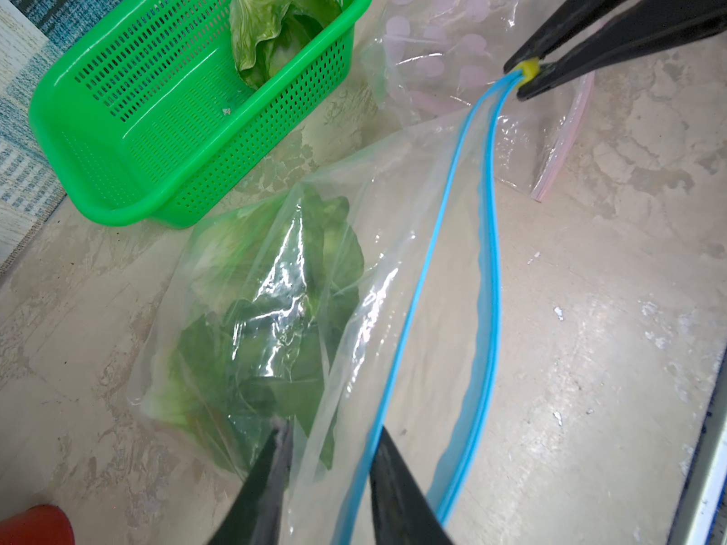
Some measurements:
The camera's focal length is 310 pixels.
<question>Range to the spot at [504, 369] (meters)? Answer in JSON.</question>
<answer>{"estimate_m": 0.278}</answer>
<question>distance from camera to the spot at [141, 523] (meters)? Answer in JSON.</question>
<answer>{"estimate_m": 0.267}</answer>
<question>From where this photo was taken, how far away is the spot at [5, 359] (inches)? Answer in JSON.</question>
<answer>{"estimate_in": 12.7}</answer>
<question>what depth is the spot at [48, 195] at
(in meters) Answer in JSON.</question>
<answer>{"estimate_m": 0.386}</answer>
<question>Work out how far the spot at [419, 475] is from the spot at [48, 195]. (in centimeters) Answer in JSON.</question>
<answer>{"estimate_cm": 57.3}</answer>
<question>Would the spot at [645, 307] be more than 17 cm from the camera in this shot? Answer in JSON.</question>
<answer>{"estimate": true}</answer>
